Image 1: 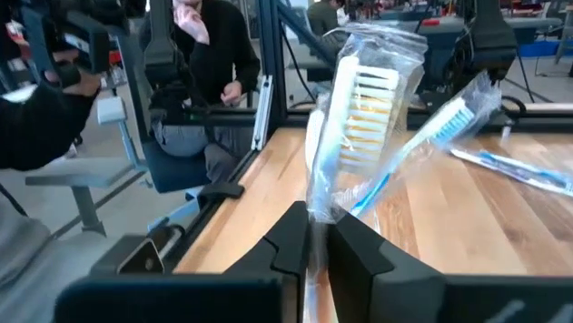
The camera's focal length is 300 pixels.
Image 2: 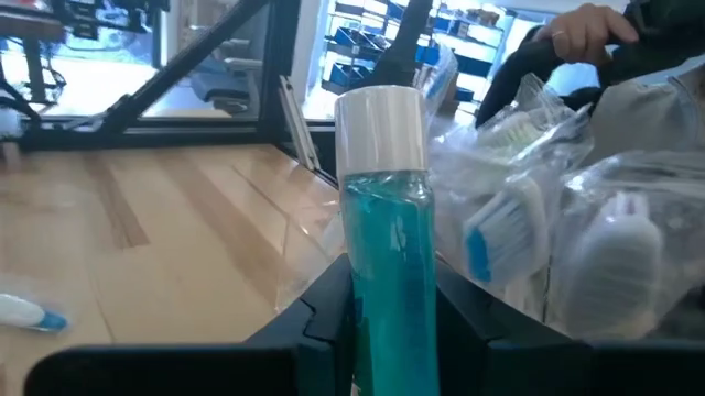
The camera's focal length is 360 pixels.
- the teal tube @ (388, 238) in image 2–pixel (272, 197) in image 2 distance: 13.4 in
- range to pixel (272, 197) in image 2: 16.0 in
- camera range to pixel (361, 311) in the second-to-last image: 2.6 in
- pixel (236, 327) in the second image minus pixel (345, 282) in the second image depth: 5.9 in
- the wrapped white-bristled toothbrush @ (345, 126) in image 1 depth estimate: 3.5 in
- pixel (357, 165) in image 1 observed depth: 3.5 in
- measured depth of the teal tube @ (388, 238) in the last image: 3.2 in
